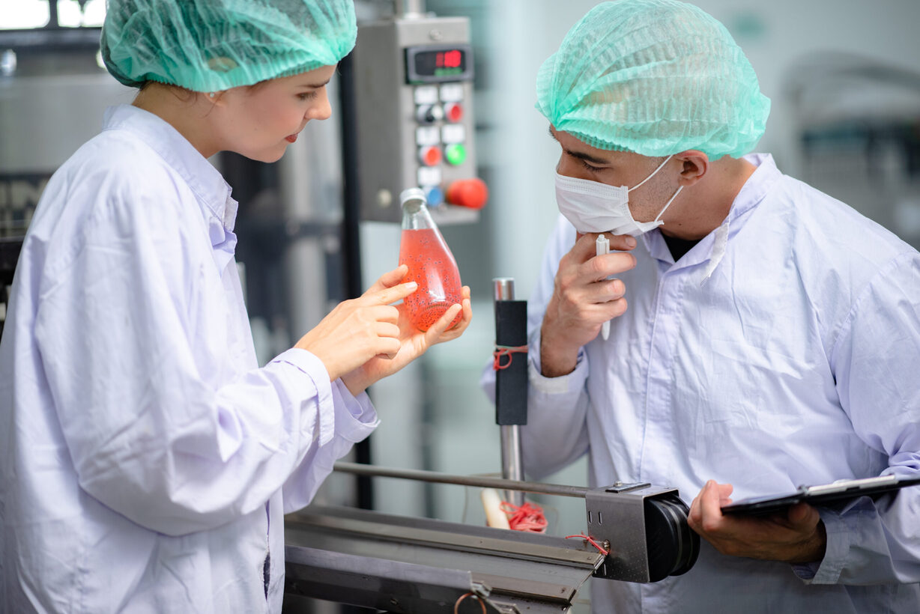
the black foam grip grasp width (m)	0.03
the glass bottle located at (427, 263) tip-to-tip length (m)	0.16
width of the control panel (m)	0.17
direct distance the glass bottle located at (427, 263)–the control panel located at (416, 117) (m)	0.45
